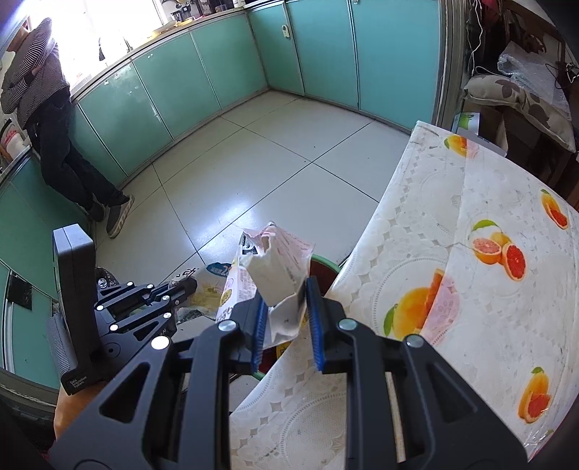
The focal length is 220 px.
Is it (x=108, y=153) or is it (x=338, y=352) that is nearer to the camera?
(x=338, y=352)

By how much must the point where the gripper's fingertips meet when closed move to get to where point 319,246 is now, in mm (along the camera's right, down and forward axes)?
(99, 27, 573)

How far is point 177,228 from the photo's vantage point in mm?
886

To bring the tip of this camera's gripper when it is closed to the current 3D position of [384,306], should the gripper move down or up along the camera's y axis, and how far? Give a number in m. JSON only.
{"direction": "down", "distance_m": 0.025}

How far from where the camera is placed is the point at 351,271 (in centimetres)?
17.4

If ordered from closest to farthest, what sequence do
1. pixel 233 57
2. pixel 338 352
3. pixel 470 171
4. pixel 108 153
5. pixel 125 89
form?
pixel 338 352
pixel 470 171
pixel 125 89
pixel 108 153
pixel 233 57

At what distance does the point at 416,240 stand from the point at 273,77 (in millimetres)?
1655

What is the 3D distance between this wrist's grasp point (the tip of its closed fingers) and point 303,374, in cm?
7.2

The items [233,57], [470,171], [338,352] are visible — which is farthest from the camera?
[233,57]

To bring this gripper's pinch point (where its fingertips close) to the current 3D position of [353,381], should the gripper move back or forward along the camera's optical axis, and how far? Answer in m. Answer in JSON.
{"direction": "back", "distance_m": 0.079}

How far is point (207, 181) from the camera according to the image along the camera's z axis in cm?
101.6

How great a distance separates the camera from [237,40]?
110.7 cm

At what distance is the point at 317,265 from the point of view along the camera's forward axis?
0.411 meters

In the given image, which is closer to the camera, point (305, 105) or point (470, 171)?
point (470, 171)

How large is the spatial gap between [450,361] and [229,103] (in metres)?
1.743

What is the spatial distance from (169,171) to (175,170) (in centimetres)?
5.1

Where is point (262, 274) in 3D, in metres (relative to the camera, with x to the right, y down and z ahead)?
(-0.012, 0.022, 0.100)

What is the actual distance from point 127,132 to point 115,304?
1.401 meters

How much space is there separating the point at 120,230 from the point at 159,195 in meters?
0.307

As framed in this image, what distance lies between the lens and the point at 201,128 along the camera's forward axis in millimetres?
1397

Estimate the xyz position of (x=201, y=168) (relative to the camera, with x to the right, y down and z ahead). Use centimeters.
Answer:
(-46.2, -30.9, 109.7)

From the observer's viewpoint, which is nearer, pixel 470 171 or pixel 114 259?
pixel 470 171

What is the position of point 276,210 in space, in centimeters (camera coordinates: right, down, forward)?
(-4.3, -6.1, 82.3)

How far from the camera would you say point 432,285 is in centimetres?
15.0

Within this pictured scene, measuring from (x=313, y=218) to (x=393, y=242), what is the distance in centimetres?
59.0

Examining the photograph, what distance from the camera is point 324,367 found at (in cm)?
6.4

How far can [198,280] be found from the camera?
239 mm
